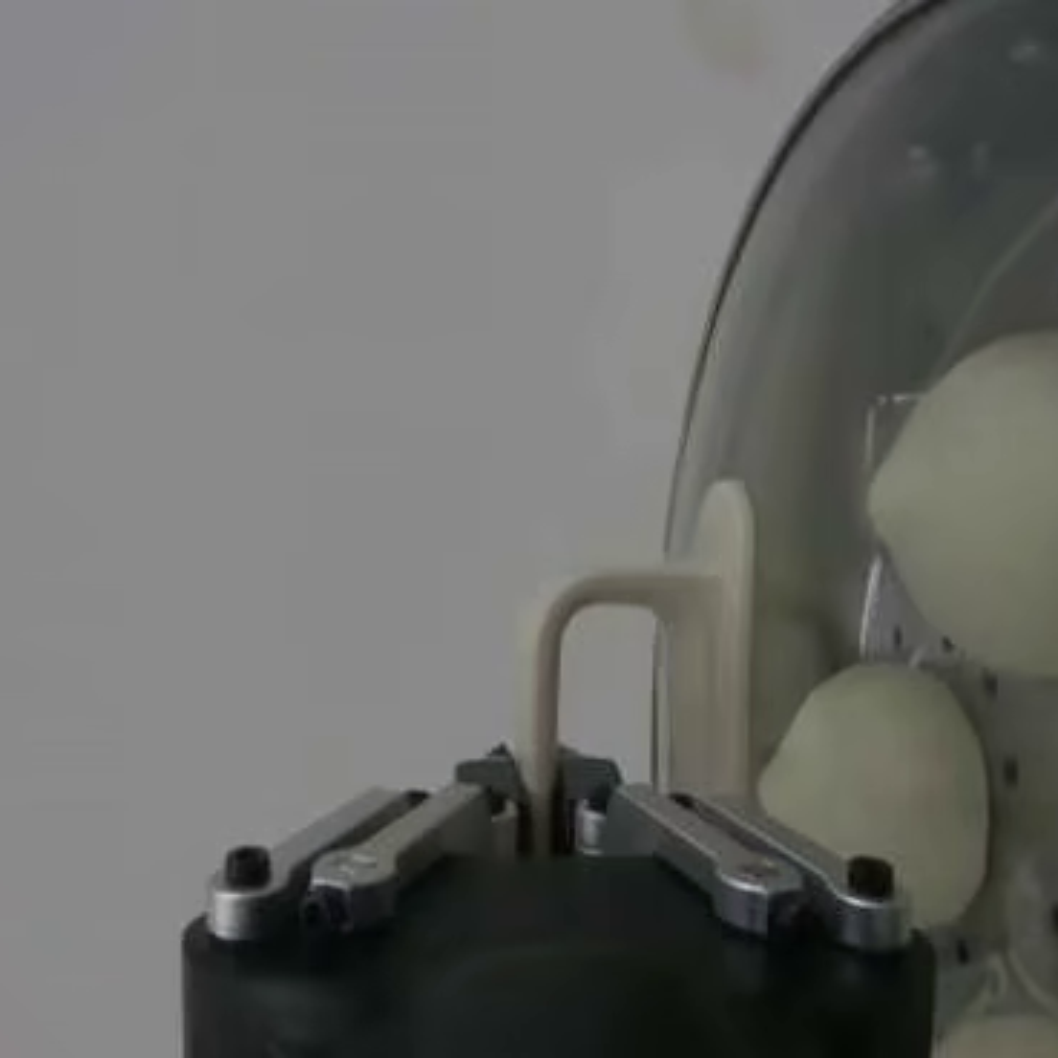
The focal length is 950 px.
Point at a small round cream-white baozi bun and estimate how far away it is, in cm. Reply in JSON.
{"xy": [1045, 478], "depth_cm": 19.1}
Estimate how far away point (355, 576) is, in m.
0.511
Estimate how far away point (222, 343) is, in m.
0.503
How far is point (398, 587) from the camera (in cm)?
51.3
